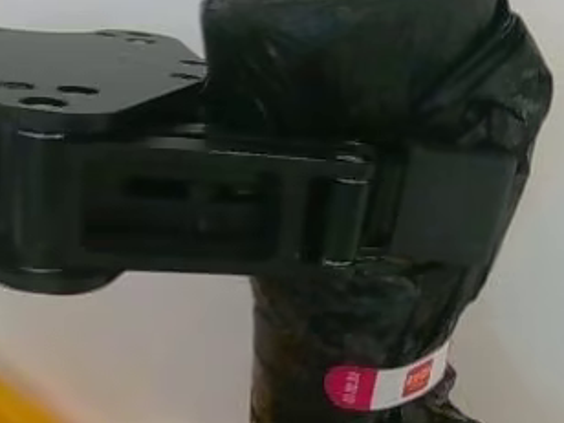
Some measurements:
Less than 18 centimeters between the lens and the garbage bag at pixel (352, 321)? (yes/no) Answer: yes
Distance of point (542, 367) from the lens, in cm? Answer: 21.3 centimeters
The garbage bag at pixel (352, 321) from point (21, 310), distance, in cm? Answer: 29.3 centimeters
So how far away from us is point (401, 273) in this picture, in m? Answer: 0.115 meters
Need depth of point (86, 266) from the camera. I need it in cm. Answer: 10.1 centimeters
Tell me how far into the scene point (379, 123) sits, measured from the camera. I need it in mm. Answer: 109 millimeters
